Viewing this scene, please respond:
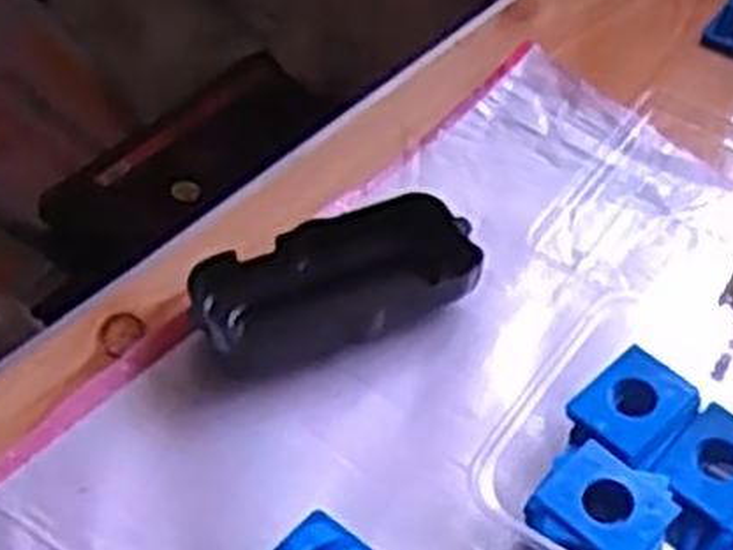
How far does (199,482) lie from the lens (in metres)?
0.461

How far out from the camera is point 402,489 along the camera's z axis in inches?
17.95

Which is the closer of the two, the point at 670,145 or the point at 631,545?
the point at 631,545

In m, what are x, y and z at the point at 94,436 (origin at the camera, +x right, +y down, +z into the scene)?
(-0.096, 0.058, 0.474)

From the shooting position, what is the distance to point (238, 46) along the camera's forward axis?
1.189 meters

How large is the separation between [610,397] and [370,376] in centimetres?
9.4

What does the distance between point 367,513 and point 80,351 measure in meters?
0.133

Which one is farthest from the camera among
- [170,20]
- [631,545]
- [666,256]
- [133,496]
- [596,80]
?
[170,20]

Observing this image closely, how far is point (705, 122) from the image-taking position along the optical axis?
1.943ft

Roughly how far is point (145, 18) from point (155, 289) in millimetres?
757

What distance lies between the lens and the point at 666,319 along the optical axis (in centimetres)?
50.0

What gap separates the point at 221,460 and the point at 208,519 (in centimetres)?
2.4

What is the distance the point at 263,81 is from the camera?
113.5 centimetres

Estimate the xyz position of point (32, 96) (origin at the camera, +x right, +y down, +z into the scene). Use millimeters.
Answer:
(-307, -169, 1218)

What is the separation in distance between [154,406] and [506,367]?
13.3cm

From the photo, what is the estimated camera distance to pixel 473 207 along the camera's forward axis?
0.545 meters

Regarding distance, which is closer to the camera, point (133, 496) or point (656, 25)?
point (133, 496)

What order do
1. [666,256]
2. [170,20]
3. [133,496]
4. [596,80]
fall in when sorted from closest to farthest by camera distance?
[133,496], [666,256], [596,80], [170,20]

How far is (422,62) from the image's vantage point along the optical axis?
0.617 meters

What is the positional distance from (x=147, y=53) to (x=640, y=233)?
776 mm

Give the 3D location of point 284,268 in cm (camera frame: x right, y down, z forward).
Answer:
(-3.2, -0.3, 50.8)

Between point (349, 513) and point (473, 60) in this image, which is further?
point (473, 60)

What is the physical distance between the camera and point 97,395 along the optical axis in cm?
48.5
